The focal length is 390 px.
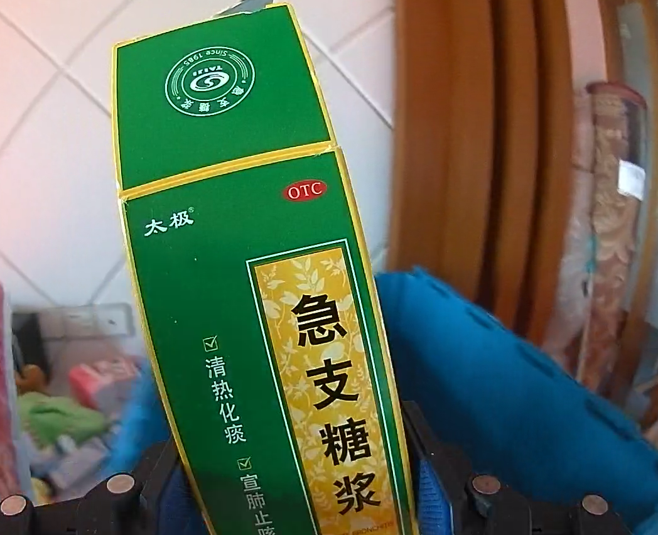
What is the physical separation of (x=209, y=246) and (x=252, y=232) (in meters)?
0.01

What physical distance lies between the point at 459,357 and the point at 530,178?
556 mm

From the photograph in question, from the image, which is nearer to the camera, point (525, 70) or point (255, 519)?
point (255, 519)

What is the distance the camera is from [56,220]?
2.270 feet

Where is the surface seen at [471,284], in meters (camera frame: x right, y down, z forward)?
(0.331, 0.035, 0.857)

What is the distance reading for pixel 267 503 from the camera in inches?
3.36

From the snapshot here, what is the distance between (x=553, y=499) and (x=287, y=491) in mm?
356

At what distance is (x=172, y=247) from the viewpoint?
87 mm

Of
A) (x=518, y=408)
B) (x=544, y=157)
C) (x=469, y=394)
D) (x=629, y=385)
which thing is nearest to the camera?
(x=518, y=408)

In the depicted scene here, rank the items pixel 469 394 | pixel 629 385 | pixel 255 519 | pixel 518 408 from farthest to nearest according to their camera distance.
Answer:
pixel 629 385 → pixel 469 394 → pixel 518 408 → pixel 255 519

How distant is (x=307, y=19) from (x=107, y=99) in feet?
1.50

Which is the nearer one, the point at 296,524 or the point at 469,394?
the point at 296,524

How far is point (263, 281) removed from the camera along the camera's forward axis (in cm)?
8.9

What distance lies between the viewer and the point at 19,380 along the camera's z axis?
0.54 metres

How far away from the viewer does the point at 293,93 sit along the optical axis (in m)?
0.09

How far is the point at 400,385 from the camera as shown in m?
0.66

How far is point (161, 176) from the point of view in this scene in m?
0.09

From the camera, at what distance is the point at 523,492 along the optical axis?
0.33 m

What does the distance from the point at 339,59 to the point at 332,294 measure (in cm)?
82.5

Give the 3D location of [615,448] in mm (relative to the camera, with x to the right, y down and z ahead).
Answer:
(249, 144, 236)

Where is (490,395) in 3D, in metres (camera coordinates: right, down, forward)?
(0.198, 0.149, 0.422)

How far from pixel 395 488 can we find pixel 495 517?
0.112ft

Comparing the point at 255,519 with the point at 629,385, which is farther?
the point at 629,385
